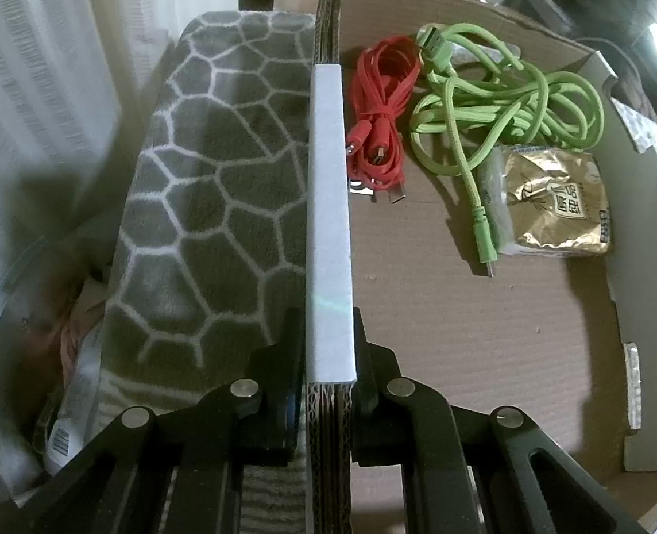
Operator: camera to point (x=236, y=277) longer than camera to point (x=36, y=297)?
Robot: No
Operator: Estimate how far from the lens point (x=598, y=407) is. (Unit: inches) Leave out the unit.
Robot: 5.4
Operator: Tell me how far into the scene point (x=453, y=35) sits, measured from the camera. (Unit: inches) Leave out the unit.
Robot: 5.8
